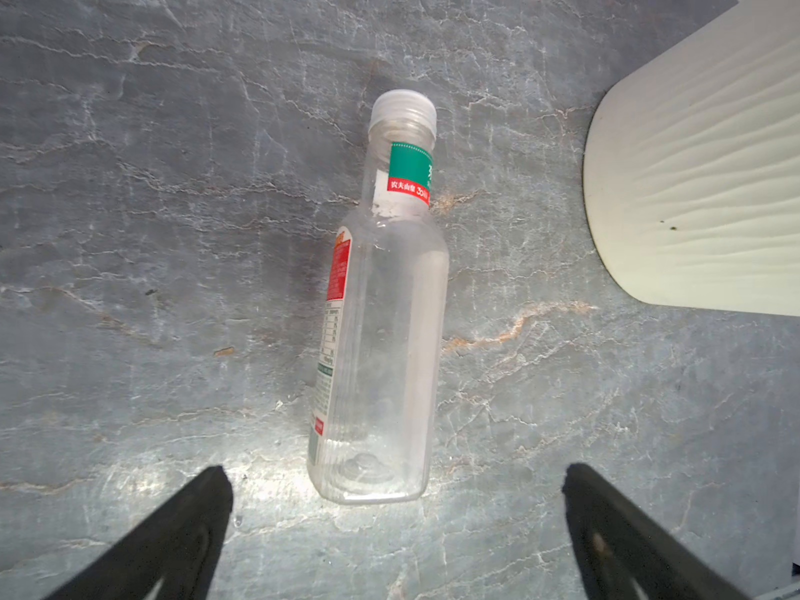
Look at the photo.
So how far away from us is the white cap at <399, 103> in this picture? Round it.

19 cm

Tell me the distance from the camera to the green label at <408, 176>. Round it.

18 cm

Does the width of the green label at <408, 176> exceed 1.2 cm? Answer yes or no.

yes

